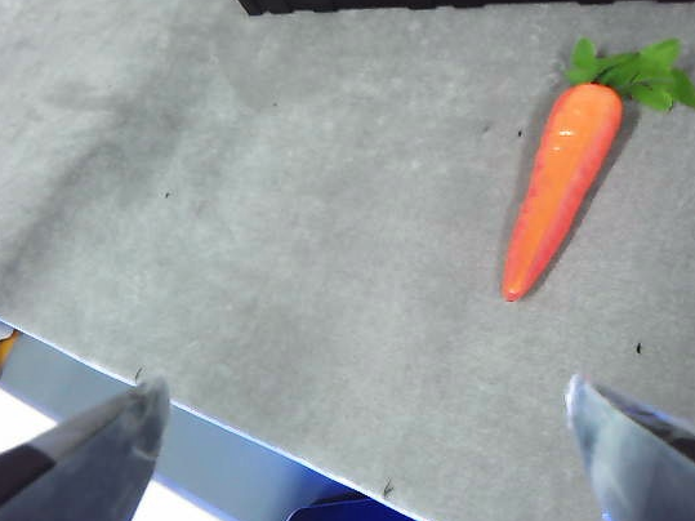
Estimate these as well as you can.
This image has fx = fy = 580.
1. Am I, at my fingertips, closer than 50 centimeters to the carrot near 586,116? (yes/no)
yes
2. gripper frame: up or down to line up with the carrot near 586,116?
up
